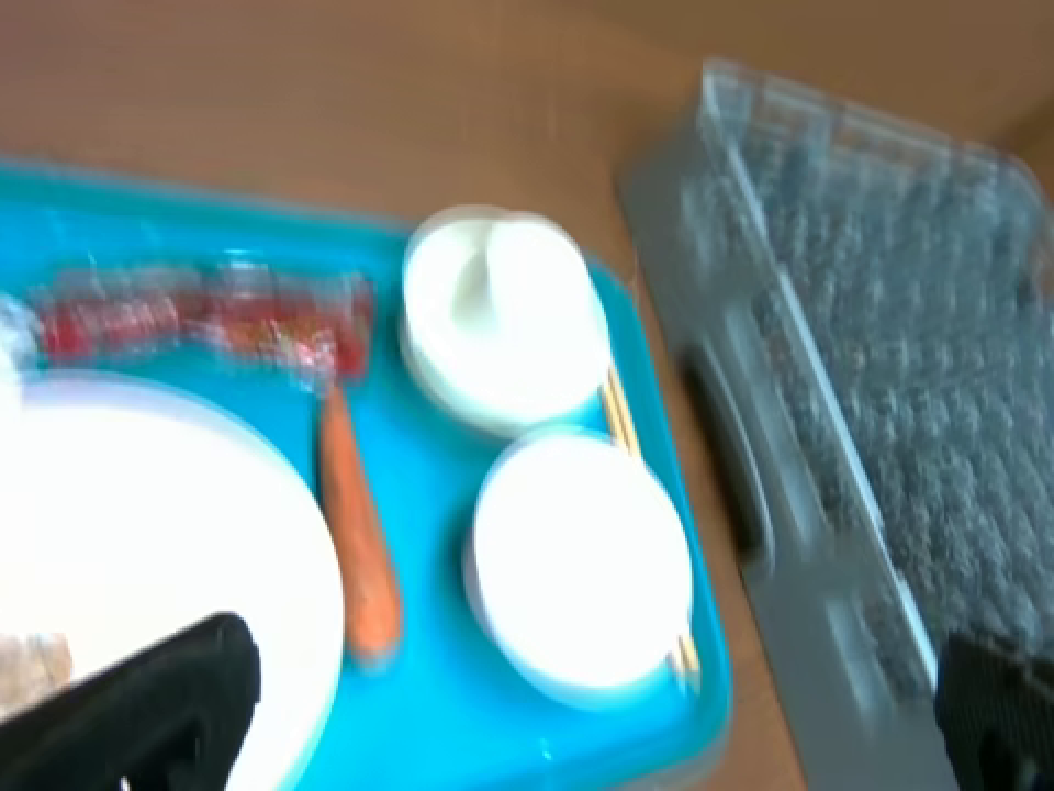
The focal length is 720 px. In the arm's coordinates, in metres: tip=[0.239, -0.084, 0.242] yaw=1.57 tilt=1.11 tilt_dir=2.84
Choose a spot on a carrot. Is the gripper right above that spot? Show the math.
Carrot: at (350, 513)
Going straight down, the gripper lands at: (260, 777)
Gap right in the image ≈ 0.010 m
Gap up in the image ≈ 0.106 m
Image right, in the arm's axes = (cos(yaw), sin(yaw)) = (cos(1.57), sin(1.57)) = (0.001, 1.000)
Image up, in the arm's axes = (-sin(yaw), cos(yaw)) = (-1.000, 0.001)
Move = gap right × image right + gap up × image up = 0.010 × (0.001, 1.000) + 0.106 × (-1.000, 0.001) = (-0.106, 0.010) m
Target = tip + move = (0.239, -0.084) + (-0.106, 0.010) = (0.133, -0.074) m
Length of the move = √((-0.106)² + 0.010²) = 0.106 m
Lined up (within 0.02 m)? 0.106 ≥ 0.02, so no
